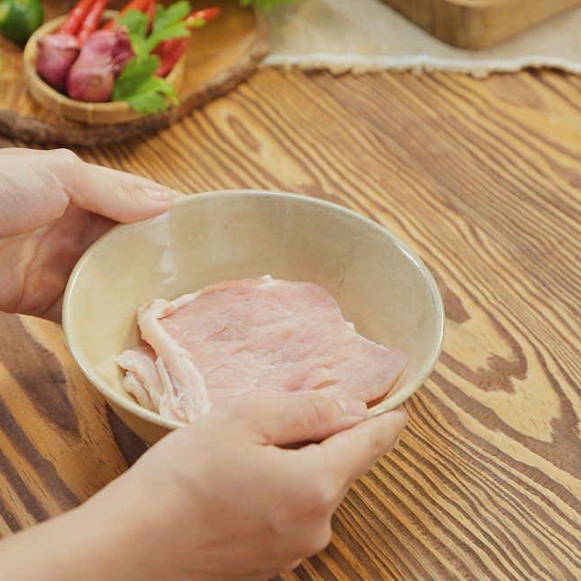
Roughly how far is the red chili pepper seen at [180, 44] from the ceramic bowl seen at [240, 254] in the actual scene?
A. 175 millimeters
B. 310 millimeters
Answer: A
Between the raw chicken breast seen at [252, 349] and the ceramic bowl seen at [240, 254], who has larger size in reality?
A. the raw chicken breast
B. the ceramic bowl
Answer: B
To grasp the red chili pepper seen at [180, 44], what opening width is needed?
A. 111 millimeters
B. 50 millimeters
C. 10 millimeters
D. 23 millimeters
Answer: C
